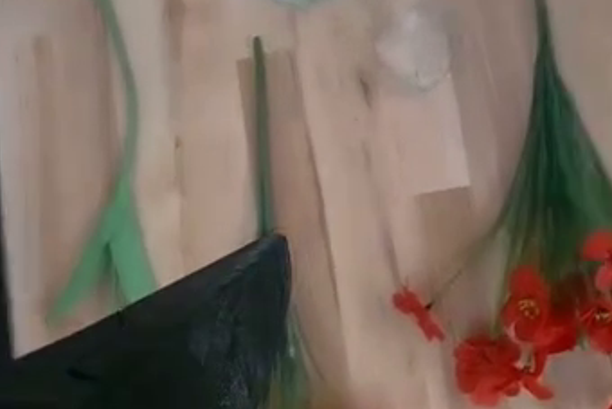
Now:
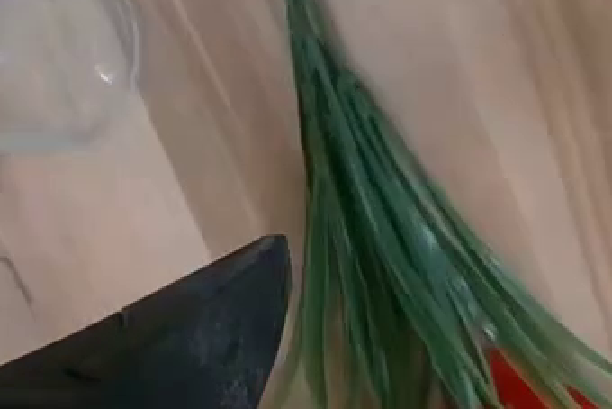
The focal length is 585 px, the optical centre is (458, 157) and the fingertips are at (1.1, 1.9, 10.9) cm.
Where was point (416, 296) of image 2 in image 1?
[577, 189]
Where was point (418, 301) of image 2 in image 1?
[577, 191]
